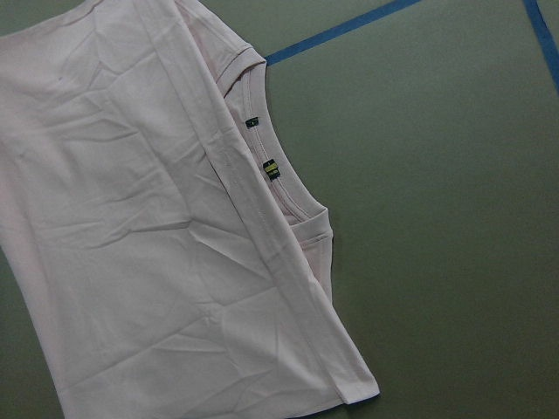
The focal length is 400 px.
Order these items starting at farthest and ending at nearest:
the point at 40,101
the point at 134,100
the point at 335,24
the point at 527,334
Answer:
the point at 40,101 → the point at 134,100 → the point at 335,24 → the point at 527,334

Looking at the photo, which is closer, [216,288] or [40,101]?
[216,288]

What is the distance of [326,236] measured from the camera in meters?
0.355

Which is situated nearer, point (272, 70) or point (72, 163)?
point (272, 70)

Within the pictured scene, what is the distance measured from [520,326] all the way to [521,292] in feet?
0.082

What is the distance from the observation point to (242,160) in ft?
1.262

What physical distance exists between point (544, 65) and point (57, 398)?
1.841 feet

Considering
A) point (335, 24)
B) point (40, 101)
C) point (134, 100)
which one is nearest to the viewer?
point (335, 24)

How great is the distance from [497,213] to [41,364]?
48.3 centimetres

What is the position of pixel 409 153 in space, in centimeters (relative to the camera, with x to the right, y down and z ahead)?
(10.8, -4.6, 33.8)

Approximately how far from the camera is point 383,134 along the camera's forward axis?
0.346 m

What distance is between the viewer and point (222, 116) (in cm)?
39.5

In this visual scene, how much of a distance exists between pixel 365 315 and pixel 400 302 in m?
0.031

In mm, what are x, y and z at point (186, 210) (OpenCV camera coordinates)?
(-93, 3, 400)

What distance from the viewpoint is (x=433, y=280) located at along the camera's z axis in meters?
0.325

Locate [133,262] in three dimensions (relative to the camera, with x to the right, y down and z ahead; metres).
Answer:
(-0.152, 0.056, 0.415)

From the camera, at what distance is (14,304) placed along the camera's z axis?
46.3 cm

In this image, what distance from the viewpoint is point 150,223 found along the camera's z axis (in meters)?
0.412

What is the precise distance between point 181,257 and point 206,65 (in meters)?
0.193

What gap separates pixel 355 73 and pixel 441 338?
0.234 m

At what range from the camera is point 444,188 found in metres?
0.328

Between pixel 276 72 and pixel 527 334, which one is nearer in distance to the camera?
pixel 527 334

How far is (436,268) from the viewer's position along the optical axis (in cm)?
32.6
